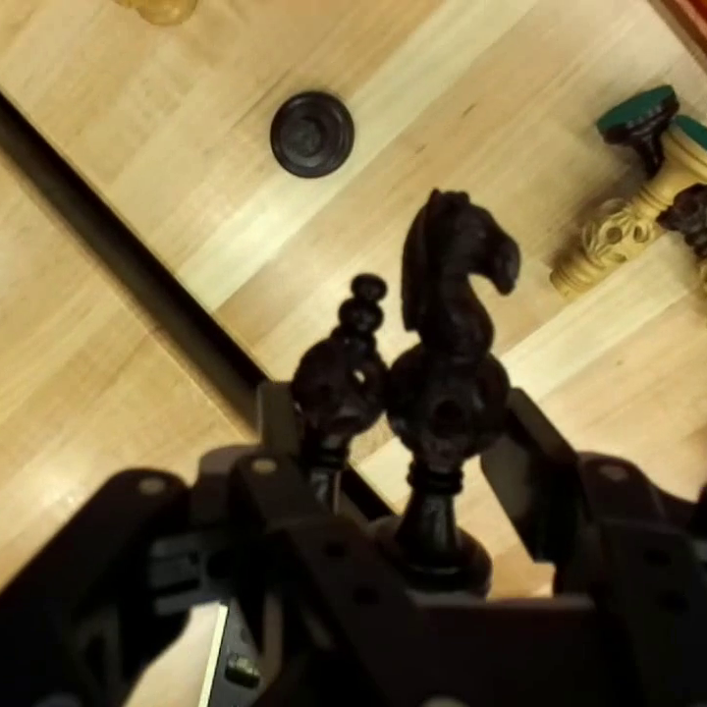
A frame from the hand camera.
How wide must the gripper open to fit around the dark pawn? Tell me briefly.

Roughly 36 mm.

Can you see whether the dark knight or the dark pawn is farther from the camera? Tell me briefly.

the dark pawn

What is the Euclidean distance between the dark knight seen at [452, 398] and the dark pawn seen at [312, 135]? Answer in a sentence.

They're about 197 mm apart.

